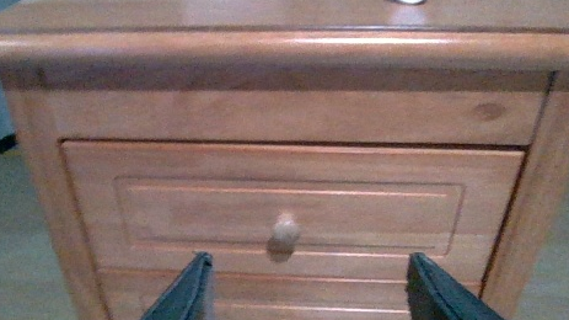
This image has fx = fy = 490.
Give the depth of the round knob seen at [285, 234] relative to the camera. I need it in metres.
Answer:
~0.438 m
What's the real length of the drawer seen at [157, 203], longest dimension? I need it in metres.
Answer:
~0.382 m
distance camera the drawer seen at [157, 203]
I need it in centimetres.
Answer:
~44.7 cm
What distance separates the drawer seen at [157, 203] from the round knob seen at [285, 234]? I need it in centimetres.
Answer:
~12.0 cm
